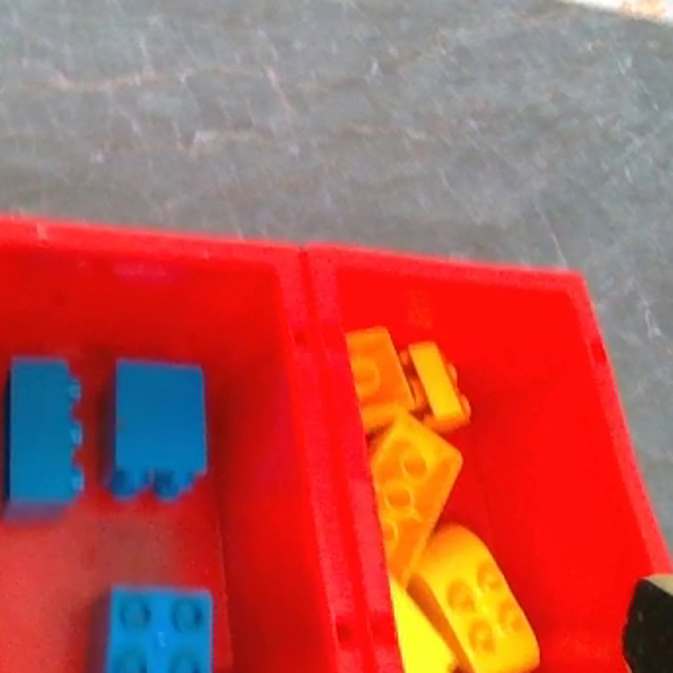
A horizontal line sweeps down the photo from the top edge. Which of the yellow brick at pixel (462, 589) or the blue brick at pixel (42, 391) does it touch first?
the blue brick
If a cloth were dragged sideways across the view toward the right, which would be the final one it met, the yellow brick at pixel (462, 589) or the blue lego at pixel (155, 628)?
the yellow brick
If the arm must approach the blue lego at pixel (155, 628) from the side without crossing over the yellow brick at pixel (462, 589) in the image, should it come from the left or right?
left
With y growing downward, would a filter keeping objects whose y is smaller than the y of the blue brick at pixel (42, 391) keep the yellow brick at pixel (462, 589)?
no
